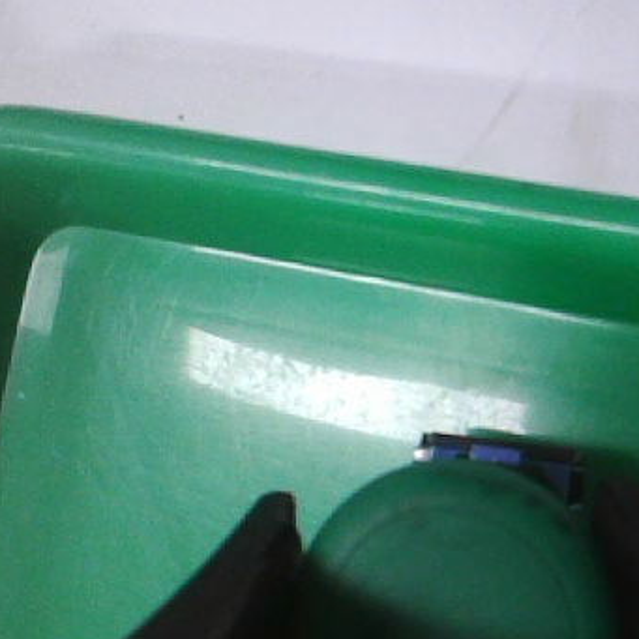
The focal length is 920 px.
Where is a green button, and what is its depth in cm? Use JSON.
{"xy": [458, 636], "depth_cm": 9.9}
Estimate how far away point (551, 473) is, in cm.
15.3
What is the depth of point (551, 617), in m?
0.098
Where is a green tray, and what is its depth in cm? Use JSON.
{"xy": [246, 317], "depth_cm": 20.5}
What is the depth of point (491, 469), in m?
0.107
